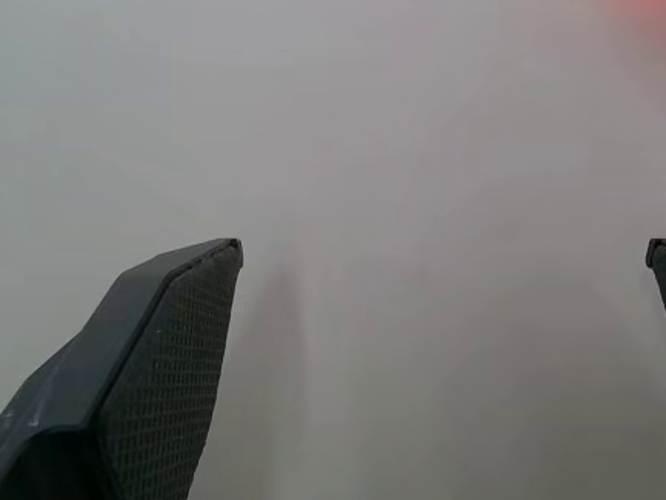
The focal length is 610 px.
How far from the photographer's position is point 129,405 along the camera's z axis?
0.07 metres

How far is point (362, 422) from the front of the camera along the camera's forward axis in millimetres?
100

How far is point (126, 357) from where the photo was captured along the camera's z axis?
0.223 ft

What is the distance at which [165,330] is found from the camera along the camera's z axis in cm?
7.4

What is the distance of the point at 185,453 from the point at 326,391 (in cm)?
3.5

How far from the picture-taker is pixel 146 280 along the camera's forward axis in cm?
7.6

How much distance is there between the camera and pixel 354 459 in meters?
0.10

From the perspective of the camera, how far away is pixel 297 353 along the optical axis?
0.11m

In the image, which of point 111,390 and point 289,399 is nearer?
point 111,390

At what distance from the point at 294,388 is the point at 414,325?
0.02 metres

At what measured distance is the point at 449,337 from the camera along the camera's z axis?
0.343 ft

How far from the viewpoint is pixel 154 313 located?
0.07 metres

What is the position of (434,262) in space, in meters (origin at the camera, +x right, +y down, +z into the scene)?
(0.019, 0.002, 0.115)

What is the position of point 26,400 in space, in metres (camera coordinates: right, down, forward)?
(-0.030, 0.015, 0.064)

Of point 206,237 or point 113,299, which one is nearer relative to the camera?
point 113,299

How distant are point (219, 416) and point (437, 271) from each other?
0.151ft

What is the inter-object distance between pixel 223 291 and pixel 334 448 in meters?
0.03

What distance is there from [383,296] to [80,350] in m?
0.06

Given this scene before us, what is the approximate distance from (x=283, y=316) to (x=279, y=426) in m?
0.02

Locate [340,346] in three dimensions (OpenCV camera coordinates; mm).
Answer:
(2, 17, 111)

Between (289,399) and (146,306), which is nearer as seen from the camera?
(146,306)
